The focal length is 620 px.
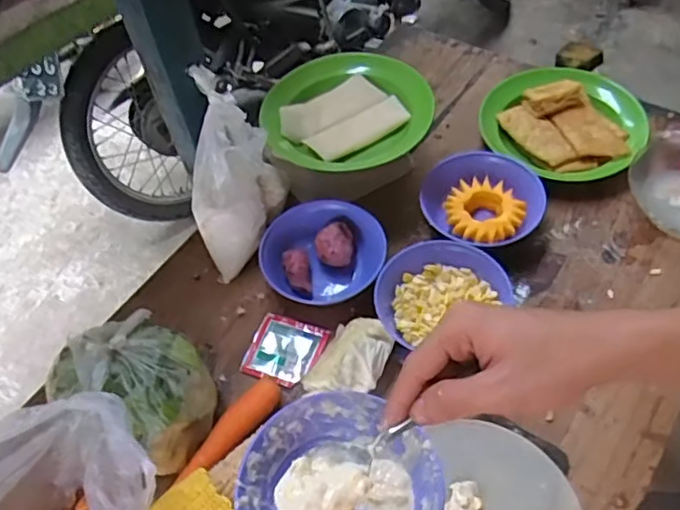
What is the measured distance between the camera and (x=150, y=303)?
787 millimetres

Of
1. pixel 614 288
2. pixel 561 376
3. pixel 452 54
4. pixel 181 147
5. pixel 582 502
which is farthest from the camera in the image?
pixel 452 54

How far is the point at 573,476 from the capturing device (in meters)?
0.62

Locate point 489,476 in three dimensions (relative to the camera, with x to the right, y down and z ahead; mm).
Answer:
(147, 217, 609)

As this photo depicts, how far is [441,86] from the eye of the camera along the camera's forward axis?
40.39 inches

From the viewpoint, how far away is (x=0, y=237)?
2.39m

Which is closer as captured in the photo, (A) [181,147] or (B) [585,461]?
(B) [585,461]

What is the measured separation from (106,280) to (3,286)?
0.39 meters

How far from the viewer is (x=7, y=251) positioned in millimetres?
2312

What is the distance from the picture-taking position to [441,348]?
0.36 metres

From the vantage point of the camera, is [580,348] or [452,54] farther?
[452,54]

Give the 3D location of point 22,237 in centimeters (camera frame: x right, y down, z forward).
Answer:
(-119.6, -6.5, 234.3)

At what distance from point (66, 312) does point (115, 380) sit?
1.57 meters

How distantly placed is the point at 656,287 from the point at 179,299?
1.920ft

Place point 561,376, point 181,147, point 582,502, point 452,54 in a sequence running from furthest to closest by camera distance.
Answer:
1. point 452,54
2. point 181,147
3. point 582,502
4. point 561,376

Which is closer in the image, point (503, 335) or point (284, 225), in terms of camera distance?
point (503, 335)

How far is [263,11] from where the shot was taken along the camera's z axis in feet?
6.94

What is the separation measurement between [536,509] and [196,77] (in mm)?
588

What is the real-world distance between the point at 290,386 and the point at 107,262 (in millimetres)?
1651

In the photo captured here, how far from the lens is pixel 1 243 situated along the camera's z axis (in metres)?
2.36

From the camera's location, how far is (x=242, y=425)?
25.68 inches

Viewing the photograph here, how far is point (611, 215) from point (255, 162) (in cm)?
46.7

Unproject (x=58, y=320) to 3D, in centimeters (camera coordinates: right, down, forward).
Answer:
(-90.9, 21.2, 200.8)
